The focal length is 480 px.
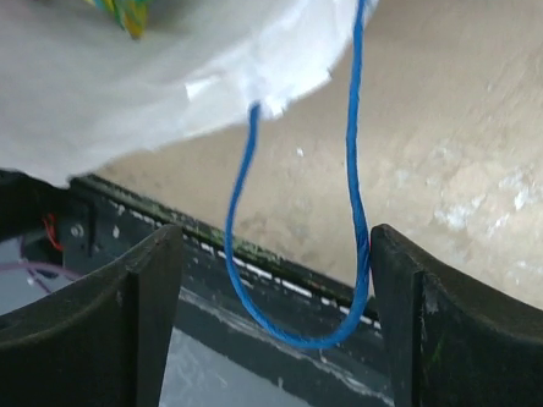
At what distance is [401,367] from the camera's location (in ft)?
0.37

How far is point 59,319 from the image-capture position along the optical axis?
0.08 meters

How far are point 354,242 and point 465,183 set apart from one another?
0.10 meters

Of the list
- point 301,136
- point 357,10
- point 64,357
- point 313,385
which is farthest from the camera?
point 313,385

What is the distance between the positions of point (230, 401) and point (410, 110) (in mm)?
349

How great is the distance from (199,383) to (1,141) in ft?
1.19

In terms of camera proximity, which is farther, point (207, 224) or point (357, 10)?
point (207, 224)

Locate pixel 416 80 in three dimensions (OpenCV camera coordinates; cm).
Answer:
(9.6, -8.2, 31.3)

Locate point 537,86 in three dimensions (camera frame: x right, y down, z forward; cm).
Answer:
(15.8, -7.0, 27.8)

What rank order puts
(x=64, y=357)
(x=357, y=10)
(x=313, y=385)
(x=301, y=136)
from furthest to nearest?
(x=313, y=385) → (x=301, y=136) → (x=357, y=10) → (x=64, y=357)

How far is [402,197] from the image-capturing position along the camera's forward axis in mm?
344

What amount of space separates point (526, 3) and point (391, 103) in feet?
0.32

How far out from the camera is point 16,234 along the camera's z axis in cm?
53.2

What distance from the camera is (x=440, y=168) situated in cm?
32.3

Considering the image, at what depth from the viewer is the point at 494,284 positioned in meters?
0.33

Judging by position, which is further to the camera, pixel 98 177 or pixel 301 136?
pixel 98 177

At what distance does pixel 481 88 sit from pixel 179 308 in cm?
35.0

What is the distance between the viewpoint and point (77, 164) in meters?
0.23

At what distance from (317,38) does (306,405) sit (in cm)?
35.4

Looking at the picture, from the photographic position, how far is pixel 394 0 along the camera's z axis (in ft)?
1.00

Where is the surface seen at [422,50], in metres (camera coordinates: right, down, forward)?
(0.098, -0.099, 0.305)

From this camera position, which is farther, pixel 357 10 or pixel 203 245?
pixel 203 245

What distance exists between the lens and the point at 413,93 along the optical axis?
1.038ft
